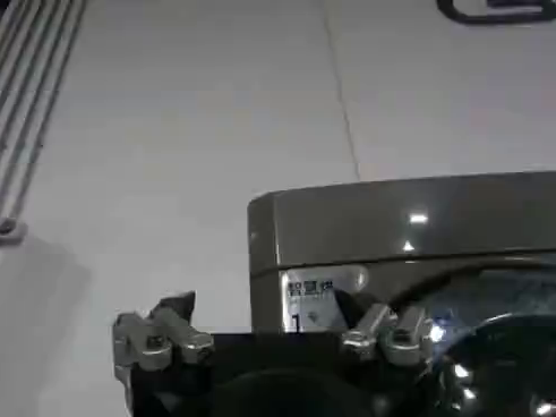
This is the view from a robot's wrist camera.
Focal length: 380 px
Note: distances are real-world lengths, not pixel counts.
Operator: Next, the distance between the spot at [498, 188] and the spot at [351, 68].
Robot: The segment joining the spot at [498, 188] and the spot at [351, 68] has a length of 5 feet.
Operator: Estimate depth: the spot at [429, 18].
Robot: In this image, the depth of the spot at [429, 18] is roughly 7 feet.
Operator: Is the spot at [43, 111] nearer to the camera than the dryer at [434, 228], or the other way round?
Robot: Checking the dryer at [434, 228] against the spot at [43, 111], the one with less depth is the dryer at [434, 228].
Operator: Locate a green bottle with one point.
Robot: I can't answer that: there isn't a green bottle in the photo.
